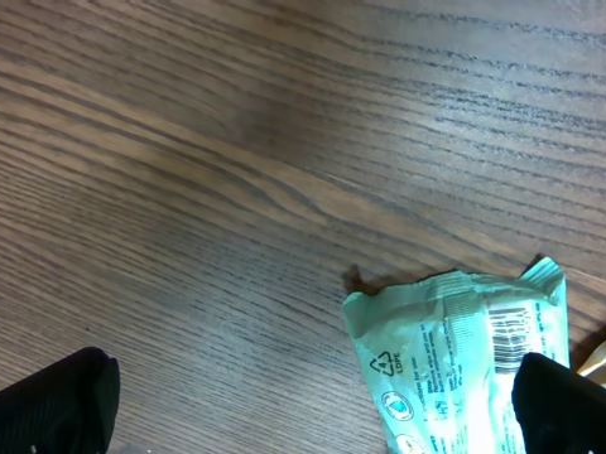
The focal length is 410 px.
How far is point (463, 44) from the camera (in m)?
0.138
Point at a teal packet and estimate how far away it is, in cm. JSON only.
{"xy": [446, 332], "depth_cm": 14.6}
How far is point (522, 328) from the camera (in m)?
0.144
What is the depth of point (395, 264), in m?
0.163
